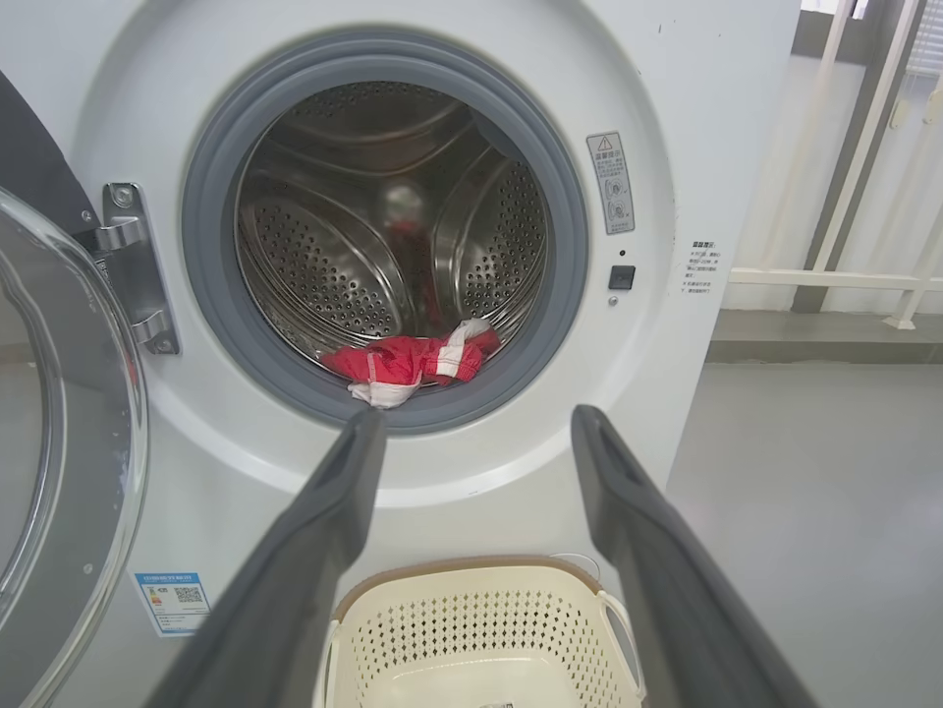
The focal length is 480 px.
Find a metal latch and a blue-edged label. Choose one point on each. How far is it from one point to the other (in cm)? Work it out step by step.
Metal latch: at (126, 262), depth ~ 35.4 cm
Blue-edged label: at (174, 593), depth ~ 52.0 cm
Offset in the image plane ~ 35.1 cm
Depth offset = 52.0 - 35.4 = 16.6 cm
Straight-line distance = sqrt(offset in the image plane**2 + depth offset**2) = sqrt(35.1**2 + 16.6**2) = 38.8 cm
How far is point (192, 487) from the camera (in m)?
0.456
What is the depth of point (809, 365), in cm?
129.6
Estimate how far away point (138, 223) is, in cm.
35.5
